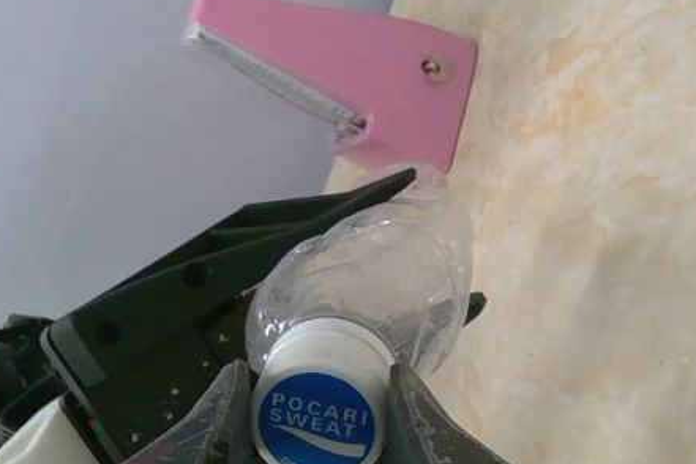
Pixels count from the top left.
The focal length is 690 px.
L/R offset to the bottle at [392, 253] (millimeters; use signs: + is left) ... -17
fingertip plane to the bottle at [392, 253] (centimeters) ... 5
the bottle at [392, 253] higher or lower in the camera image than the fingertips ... higher
